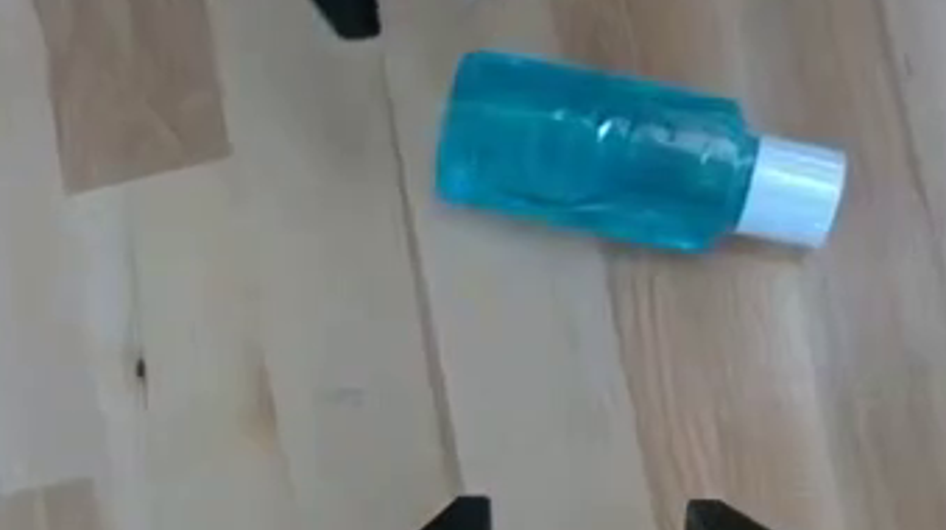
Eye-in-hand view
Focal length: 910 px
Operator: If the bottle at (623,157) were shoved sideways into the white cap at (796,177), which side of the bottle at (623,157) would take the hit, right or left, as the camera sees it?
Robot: Right.
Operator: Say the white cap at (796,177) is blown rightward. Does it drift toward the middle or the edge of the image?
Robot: The edge.
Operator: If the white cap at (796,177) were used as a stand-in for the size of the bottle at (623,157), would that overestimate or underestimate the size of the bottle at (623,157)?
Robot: Underestimate.
